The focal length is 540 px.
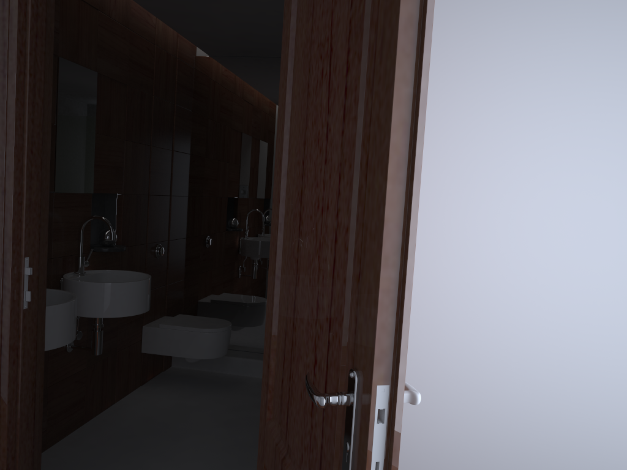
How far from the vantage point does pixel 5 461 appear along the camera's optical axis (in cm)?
142

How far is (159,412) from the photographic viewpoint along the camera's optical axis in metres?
3.21

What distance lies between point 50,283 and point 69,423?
31.1 inches

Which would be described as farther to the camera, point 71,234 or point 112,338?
point 112,338

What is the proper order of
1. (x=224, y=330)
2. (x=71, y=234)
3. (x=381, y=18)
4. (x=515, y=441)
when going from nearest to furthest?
1. (x=381, y=18)
2. (x=515, y=441)
3. (x=71, y=234)
4. (x=224, y=330)

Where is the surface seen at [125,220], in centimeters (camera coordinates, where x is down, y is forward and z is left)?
(-9, 325, 113)

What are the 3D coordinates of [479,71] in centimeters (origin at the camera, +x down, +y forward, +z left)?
(-36, 120, -37)

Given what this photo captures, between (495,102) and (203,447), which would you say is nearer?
(495,102)

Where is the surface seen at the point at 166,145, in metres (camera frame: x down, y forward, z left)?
(-0.61, 3.70, 1.00)

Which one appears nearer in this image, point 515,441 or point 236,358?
point 515,441

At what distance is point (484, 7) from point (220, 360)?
3.30 m

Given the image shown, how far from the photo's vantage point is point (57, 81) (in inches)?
100

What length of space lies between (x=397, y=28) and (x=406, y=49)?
1.0 inches

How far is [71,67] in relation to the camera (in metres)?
2.63

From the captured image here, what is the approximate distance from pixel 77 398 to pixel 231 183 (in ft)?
5.97

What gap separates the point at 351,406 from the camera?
66cm

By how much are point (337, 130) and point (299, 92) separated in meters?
0.29

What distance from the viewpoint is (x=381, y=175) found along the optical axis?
610mm

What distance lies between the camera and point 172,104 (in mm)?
3743

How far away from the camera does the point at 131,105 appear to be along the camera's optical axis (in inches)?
127

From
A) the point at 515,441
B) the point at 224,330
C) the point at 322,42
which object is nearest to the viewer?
the point at 322,42

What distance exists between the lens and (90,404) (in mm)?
3029

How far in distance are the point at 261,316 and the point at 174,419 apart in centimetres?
112
